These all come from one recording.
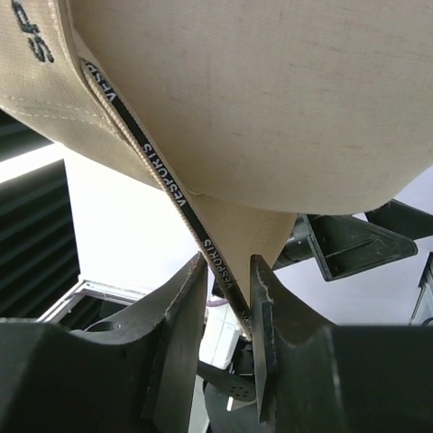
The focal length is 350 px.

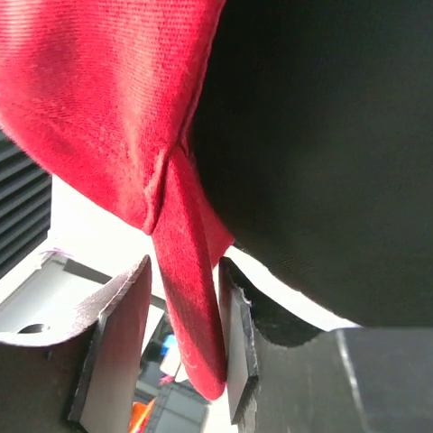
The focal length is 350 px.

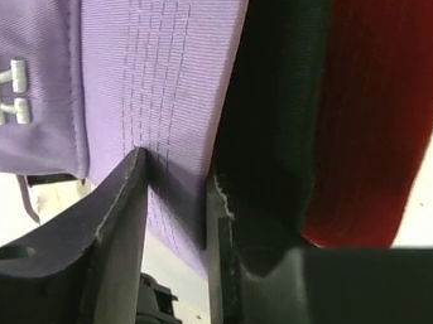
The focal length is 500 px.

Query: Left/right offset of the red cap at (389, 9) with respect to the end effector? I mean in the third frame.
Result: Around 5.8 cm right.
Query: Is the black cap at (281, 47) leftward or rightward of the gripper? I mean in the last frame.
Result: Right, no doubt.
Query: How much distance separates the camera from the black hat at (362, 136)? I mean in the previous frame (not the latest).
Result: Estimated at 10.2 cm.
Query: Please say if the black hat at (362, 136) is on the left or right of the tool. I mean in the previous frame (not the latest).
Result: Right.
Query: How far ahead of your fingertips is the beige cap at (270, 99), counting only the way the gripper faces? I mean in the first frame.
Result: Approx. 2.8 cm.
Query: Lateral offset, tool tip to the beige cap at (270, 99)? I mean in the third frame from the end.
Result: Looks like 1.5 cm right.
